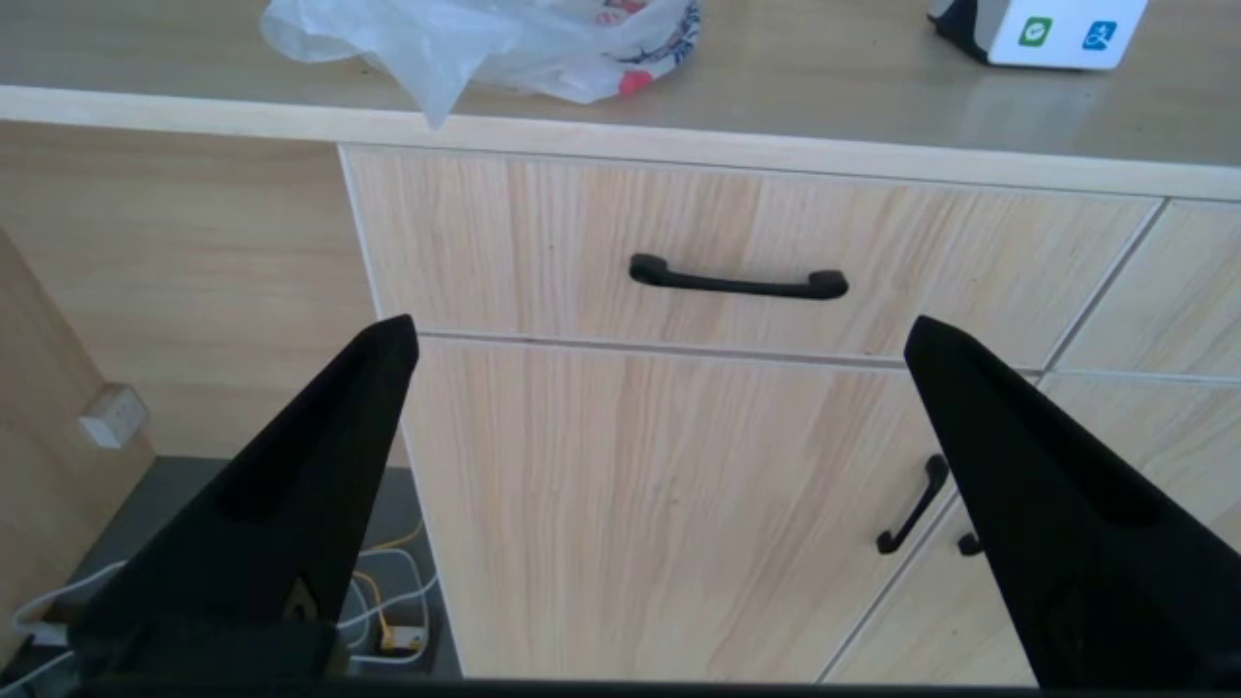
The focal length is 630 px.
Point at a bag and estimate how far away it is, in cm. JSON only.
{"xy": [584, 51], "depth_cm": 30.8}
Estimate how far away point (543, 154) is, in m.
0.338
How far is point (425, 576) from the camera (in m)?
1.138
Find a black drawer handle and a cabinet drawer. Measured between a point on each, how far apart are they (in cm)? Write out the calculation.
Black drawer handle: at (825, 287), depth ≈ 36.8 cm
Cabinet drawer: at (507, 235), depth ≈ 37.2 cm
Gap in the image plane ≈ 18.8 cm
Depth gap = 37.2 - 36.8 = 0.4 cm
Distance = sqrt(gap in the image plane^2 + depth gap^2) = sqrt(18.8^2 + 0.4^2) = 18.8 cm
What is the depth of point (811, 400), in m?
0.435
